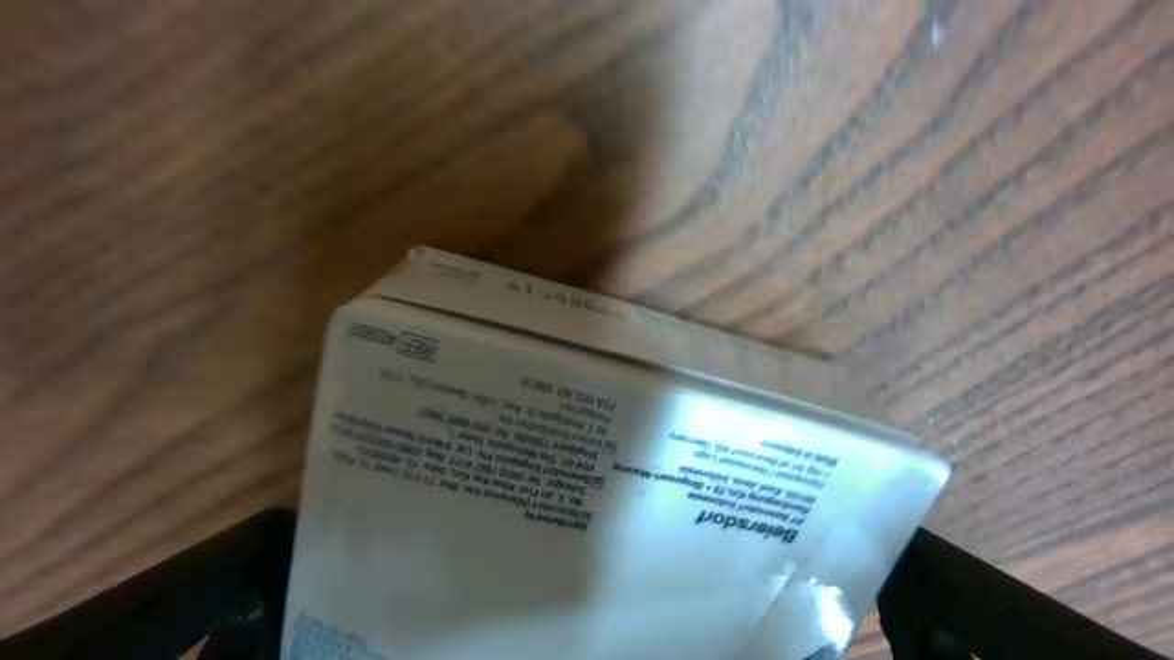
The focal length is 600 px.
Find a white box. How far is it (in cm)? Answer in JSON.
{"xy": [609, 486], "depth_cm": 7.7}
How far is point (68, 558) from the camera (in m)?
0.131
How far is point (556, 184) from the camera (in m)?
0.101
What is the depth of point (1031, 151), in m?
0.098
